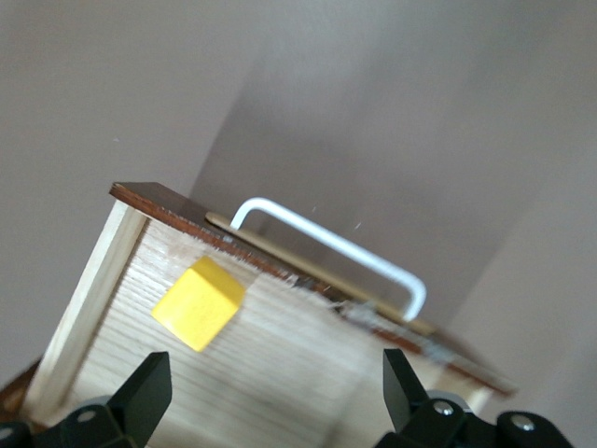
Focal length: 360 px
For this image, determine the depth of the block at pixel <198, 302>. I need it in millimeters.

275 mm

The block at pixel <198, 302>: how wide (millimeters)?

64 mm

